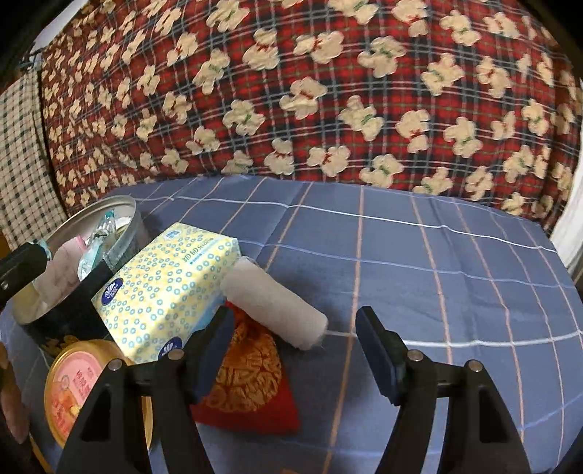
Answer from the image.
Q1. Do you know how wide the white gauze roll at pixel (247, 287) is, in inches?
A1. About 1.2 inches, judging by the image.

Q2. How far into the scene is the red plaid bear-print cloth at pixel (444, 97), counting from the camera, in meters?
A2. I'd say 0.233 meters.

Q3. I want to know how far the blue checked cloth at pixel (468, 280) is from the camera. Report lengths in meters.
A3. 0.195 meters.

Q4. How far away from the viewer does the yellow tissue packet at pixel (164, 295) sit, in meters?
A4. Close to 0.137 meters.

